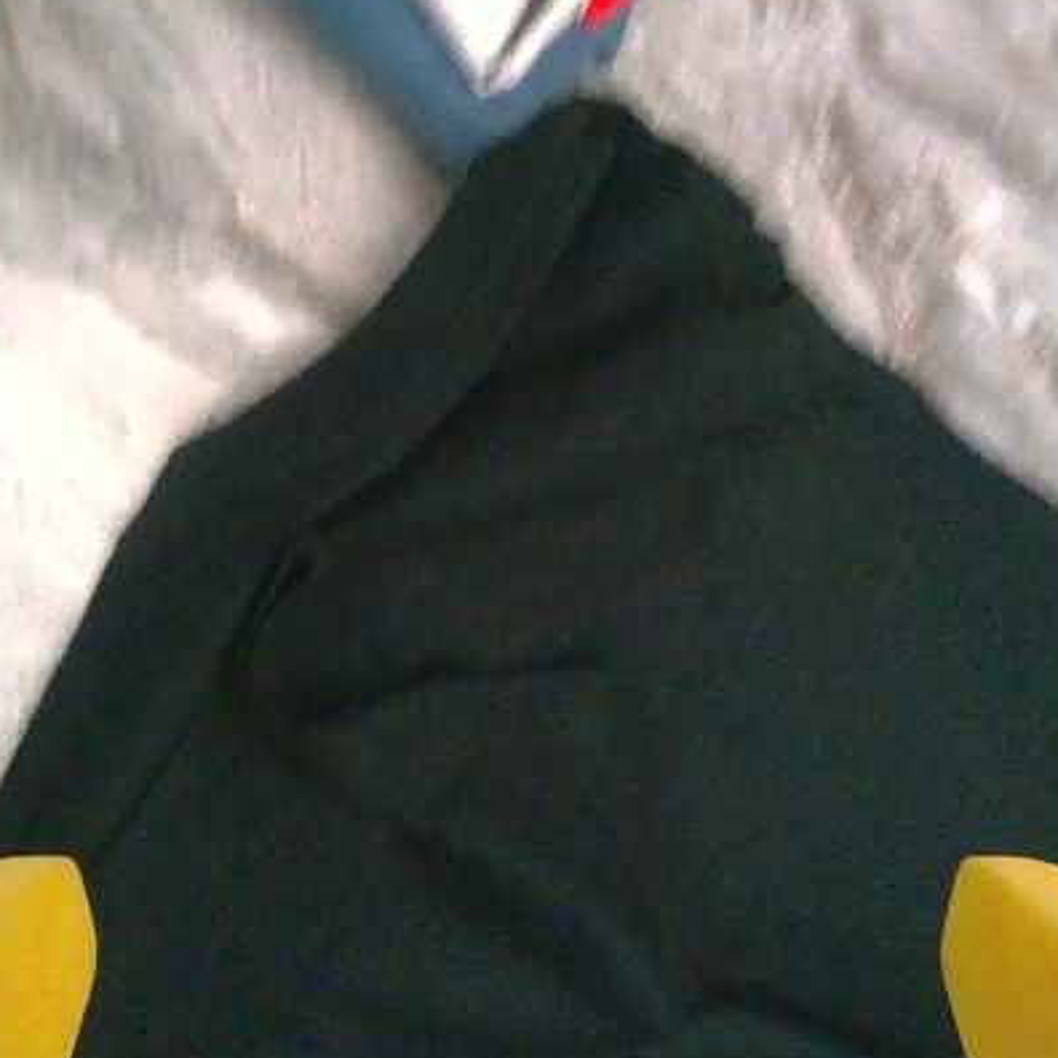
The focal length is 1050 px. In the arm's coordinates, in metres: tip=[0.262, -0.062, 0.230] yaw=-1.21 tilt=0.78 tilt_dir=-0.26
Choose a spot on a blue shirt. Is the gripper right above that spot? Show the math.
Blue shirt: pixel (383, 14)
Going straight down, the gripper lands at: (113, 769)
Offset right in the picture ≈ 0.056 m
Offset up in the picture ≈ 0.215 m
Picture right, in the arm's axes = (cos(yaw), sin(yaw)) = (cos(-1.21), sin(-1.21)) = (0.353, -0.936)
Picture up, in the arm's axes = (-sin(yaw), cos(yaw)) = (0.936, 0.353)
Move = offset right * picture right + offset up * picture up = 0.056 * (0.353, -0.936) + 0.215 * (0.936, 0.353) = (0.221, 0.023) m
Target = tip + move = (0.262, -0.062) + (0.221, 0.023) = (0.483, -0.039) m
Length of the move = sqrt(0.221^2 + 0.023^2) = 0.222 m
Lined up (within 0.02 m)? 0.222 >= 0.02, so no
